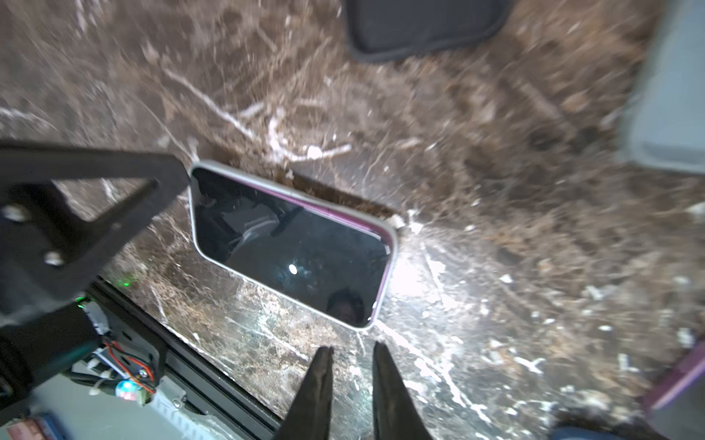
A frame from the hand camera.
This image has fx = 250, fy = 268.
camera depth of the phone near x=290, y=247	0.16m
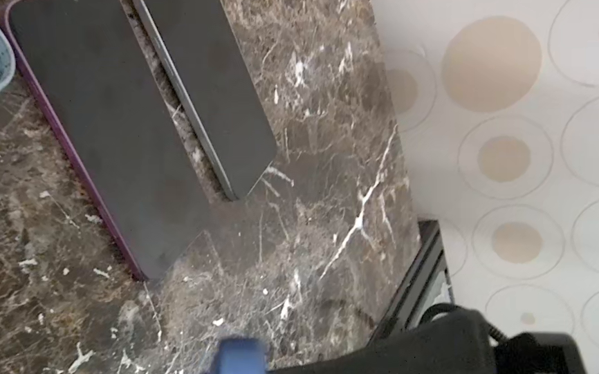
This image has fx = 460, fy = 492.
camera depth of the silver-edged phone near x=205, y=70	0.30m
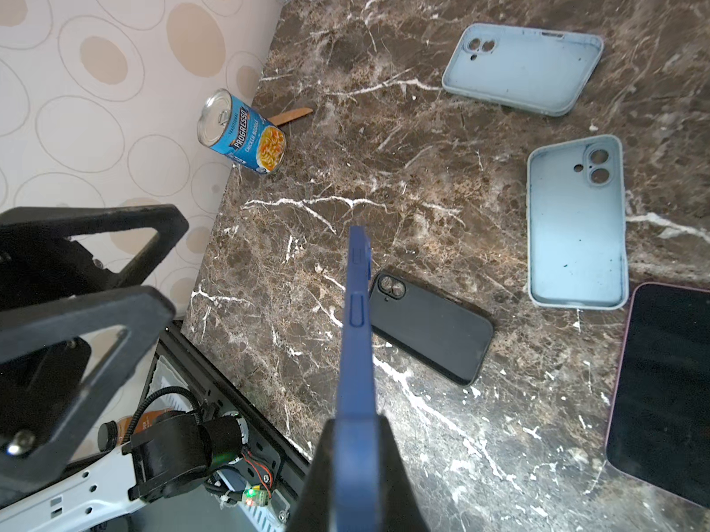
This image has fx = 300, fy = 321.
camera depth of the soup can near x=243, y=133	0.45m
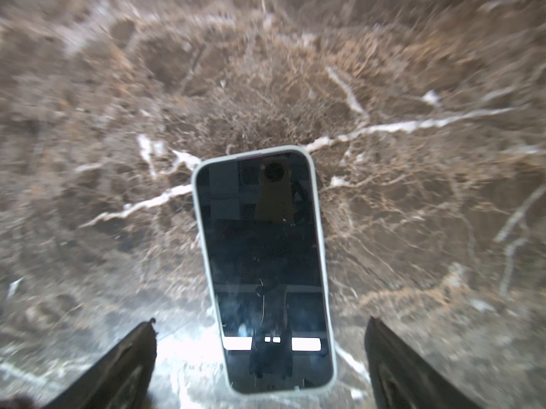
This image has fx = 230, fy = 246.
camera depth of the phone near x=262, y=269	0.15m
